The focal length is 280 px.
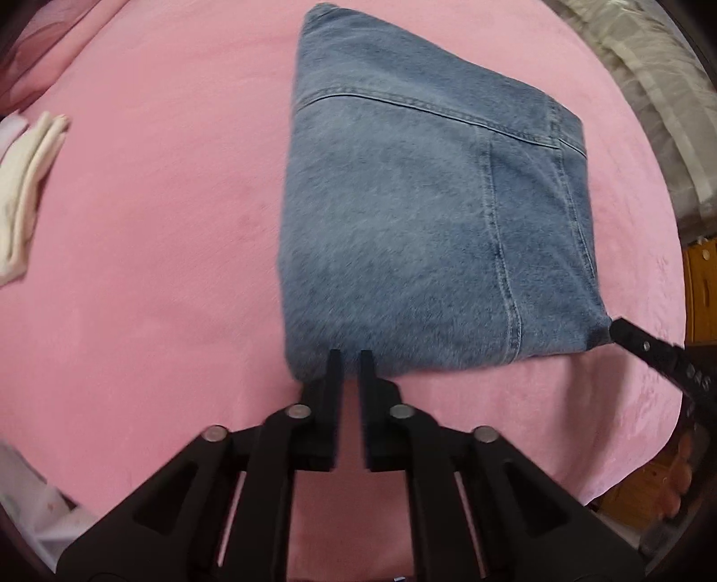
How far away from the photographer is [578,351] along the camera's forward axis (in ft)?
0.626

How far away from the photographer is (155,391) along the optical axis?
0.186 metres

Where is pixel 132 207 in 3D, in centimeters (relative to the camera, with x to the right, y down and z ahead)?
(-23.0, -8.1, 20.9)

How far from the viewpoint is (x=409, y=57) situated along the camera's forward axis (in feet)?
0.624

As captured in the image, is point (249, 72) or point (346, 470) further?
point (249, 72)

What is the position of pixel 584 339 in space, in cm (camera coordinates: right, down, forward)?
(21.1, 4.9, 18.6)

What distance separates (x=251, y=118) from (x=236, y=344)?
0.213m

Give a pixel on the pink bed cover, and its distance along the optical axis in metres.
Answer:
(144, 251), 0.202 metres

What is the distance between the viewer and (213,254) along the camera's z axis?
0.204 metres

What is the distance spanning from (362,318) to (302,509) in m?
0.169

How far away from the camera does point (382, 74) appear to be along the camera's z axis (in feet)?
0.608

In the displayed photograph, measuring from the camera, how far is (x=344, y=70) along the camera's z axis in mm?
184

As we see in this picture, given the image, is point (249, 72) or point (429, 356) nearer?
point (429, 356)

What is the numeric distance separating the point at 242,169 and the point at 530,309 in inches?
10.55

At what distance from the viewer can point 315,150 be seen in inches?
6.74

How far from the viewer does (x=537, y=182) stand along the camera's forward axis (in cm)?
19.1

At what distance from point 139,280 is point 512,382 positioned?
0.345 meters
